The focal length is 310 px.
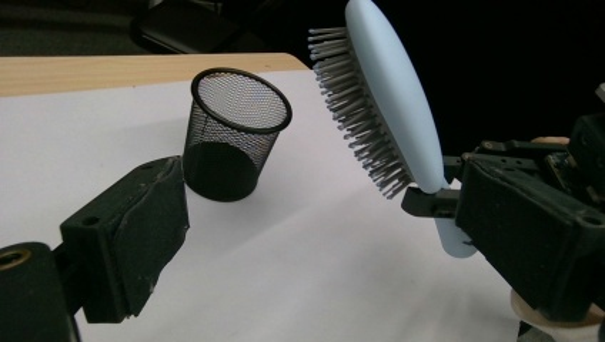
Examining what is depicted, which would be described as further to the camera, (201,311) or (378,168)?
(201,311)

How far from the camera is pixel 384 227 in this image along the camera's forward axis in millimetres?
384

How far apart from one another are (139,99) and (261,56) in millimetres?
324

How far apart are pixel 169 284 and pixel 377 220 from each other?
0.249 metres

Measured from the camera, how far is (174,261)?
0.249m

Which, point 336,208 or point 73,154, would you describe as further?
point 336,208

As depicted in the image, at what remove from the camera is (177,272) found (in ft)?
0.800

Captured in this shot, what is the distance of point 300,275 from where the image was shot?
11.34 inches

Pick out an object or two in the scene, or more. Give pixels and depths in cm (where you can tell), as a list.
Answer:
- hairbrush [388, 100]: 13.5 cm
- black mesh cup [233, 134]

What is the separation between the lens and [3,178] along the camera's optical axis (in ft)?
0.784

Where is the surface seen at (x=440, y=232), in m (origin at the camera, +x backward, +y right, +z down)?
(-0.242, 0.108, 0.049)

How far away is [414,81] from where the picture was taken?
13.9 cm

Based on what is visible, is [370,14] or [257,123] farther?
[257,123]

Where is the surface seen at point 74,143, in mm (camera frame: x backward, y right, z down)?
(-286, -212, -26)

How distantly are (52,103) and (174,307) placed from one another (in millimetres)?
244

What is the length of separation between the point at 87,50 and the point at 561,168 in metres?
1.712

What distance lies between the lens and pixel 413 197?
202 mm

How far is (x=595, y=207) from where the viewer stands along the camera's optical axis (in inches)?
7.30
